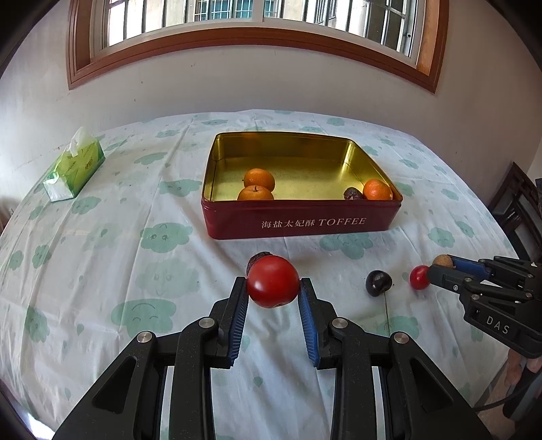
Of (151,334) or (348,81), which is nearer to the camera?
(151,334)

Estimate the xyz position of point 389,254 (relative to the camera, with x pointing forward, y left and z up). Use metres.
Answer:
(0.224, -0.141, -0.030)

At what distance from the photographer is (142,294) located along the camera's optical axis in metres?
0.166

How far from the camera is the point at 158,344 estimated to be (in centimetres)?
6.6

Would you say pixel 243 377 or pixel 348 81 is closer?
pixel 243 377

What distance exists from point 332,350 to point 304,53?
2.518 feet

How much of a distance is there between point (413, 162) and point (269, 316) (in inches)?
20.49

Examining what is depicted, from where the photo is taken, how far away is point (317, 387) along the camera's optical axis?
0.415 ft

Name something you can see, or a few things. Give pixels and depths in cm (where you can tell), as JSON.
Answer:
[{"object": "green tissue pack", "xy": [74, 169]}, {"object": "dark wrinkled fruit", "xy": [254, 260]}, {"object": "cloud-patterned tablecloth", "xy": [102, 237], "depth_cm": 20.3}, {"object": "red tomato", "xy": [273, 286], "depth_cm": 10.7}]

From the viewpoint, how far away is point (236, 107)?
2.045 feet

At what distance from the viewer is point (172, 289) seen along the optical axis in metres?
0.175

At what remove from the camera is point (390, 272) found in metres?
0.206

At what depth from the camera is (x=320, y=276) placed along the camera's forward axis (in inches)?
7.84

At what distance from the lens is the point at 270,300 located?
0.108m

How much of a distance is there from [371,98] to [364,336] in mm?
851

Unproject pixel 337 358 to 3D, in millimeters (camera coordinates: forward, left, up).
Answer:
(64, -24, -47)

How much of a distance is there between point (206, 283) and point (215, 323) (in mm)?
115

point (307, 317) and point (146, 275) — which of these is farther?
point (146, 275)
